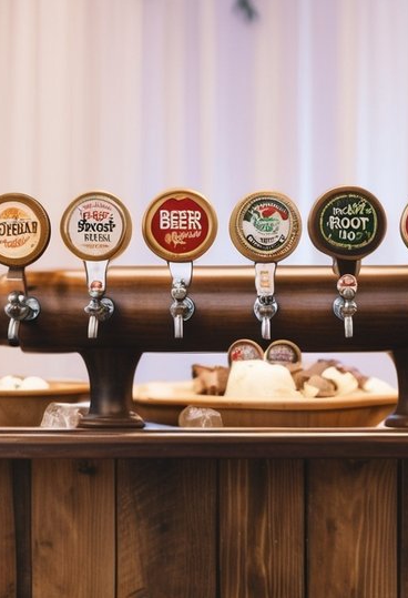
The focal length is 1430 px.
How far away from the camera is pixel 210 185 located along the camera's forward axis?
4360 millimetres

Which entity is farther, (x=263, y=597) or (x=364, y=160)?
(x=364, y=160)

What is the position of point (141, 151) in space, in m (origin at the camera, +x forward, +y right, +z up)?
(4.39, -0.19, 0.45)

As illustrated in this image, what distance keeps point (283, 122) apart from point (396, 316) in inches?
97.9

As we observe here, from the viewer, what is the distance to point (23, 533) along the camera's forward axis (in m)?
1.90

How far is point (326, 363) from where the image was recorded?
2.22 meters

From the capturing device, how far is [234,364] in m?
2.13

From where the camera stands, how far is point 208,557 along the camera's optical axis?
1.88 metres

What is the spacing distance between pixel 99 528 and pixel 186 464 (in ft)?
0.47

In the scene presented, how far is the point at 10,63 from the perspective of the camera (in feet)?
14.5

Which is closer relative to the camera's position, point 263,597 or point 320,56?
point 263,597

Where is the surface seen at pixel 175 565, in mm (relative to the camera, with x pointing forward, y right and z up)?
(1881, -37, -351)

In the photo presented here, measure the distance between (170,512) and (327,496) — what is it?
21 cm

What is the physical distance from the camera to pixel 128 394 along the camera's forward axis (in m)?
1.99

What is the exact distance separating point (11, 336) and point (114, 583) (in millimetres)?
366

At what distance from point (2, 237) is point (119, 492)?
38cm

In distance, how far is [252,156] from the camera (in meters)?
4.36

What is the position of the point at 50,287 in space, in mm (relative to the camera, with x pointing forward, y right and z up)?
(1969, -210, 15)

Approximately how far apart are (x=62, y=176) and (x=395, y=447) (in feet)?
8.86

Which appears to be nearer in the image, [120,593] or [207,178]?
[120,593]

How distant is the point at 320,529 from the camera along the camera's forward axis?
1876mm
